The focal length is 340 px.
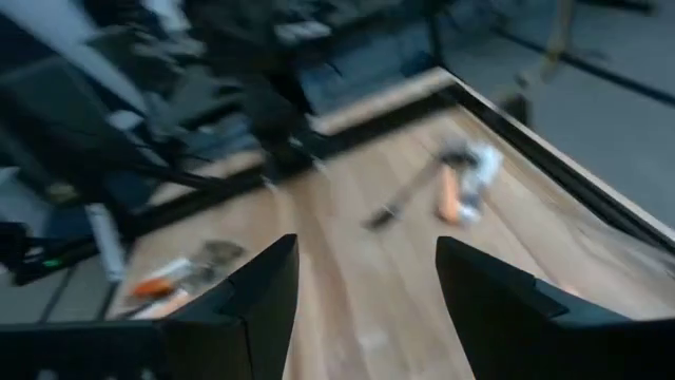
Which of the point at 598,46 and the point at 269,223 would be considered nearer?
the point at 269,223

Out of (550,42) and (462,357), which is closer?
(462,357)

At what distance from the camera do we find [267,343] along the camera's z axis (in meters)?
0.070

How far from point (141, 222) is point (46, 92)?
1405 mm

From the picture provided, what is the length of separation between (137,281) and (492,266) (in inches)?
26.62

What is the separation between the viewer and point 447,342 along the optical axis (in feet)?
1.178

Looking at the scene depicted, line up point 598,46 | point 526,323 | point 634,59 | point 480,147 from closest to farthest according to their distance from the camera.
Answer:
point 526,323, point 480,147, point 634,59, point 598,46

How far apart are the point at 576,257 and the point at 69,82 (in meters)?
2.041

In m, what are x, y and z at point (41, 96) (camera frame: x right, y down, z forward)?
(-1.415, -0.434, 1.578)

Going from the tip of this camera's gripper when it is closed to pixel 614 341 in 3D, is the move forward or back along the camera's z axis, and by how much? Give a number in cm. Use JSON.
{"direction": "back", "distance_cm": 6.3}

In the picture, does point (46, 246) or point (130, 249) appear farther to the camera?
point (46, 246)

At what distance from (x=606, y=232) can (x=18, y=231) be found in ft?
3.303

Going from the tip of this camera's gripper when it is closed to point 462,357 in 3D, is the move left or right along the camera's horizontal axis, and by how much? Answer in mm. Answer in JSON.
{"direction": "right", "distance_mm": 109}

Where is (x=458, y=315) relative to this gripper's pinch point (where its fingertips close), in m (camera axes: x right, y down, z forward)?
(0.020, 0.015, -0.019)

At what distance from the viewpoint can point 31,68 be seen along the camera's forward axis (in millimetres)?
1561

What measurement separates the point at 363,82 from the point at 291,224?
2578 mm

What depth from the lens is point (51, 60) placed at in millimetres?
1573

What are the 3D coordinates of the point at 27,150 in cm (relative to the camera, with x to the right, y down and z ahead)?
(-52.3, -6.5, 55.8)

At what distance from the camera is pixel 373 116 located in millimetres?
739

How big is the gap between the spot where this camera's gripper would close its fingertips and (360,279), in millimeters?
361

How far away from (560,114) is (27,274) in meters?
2.282

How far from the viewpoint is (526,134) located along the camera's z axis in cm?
53.5

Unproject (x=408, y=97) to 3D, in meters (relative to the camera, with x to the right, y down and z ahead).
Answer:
(0.142, -0.202, 0.752)

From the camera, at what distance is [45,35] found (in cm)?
261.9

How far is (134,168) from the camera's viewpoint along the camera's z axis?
2.045ft

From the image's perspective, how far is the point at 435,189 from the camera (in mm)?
535

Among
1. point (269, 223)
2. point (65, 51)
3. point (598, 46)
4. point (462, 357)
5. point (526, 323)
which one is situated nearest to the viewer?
point (526, 323)
